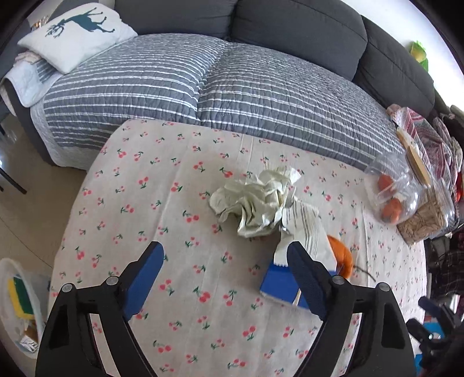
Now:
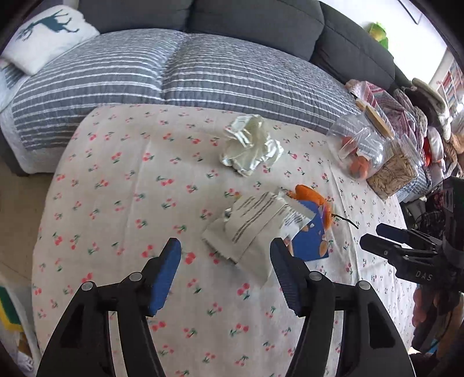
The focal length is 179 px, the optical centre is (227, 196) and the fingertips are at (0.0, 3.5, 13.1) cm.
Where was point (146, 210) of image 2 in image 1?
[168, 245]
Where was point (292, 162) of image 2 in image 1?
[325, 205]
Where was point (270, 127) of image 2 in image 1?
[307, 163]
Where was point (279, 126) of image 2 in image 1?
[317, 161]
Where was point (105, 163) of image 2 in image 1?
[132, 186]
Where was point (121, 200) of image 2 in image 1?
[145, 230]
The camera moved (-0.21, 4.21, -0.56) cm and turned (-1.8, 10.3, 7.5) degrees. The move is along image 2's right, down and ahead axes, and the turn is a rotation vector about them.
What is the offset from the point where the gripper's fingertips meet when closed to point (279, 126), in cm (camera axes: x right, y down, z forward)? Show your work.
Match in image 1: (317, 161)
Lens distortion: too large to triangulate
Depth by eye: about 29.1 cm
Right of the camera: about 9.3 cm
Down from the camera: about -12.5 cm
Offset = (right, down, depth) - fingertips = (9.3, -12.5, 29.1) - (0.0, 3.5, 13.1) = (9.3, -16.0, 16.0) cm
Between the fingers? no
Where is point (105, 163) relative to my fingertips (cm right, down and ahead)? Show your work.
Match in image 1: (132, 186)
Lens distortion: too large to triangulate
Depth by eye: about 18.6 cm
Right of the camera: about -15.5 cm
Down from the camera: about -4.2 cm
Offset = (right, down, depth) - fingertips = (-15.5, -4.2, 18.6) - (0.0, 3.5, 13.1) = (-15.5, -7.7, 5.5) cm
Between the fingers? no
